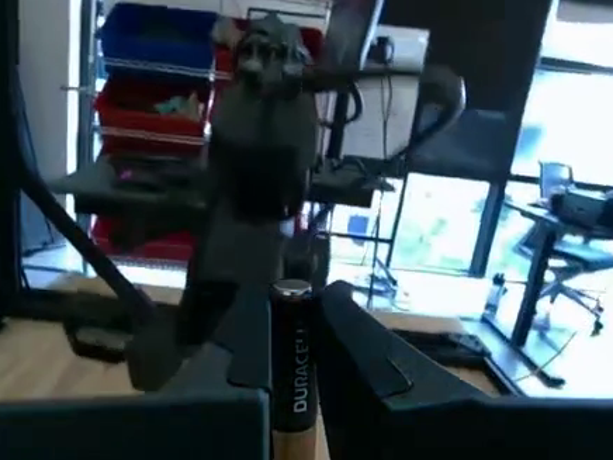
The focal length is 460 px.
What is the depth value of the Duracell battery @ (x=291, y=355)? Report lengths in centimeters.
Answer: Approx. 9.8 centimeters.
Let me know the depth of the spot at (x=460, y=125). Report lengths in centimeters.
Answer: Approx. 328.8 centimeters.
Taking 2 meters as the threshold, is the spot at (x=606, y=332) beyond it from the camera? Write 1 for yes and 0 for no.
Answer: 1
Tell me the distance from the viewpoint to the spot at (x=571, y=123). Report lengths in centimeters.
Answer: Approx. 339.7 centimeters.
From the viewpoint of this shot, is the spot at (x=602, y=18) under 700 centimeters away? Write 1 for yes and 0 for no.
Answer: 1
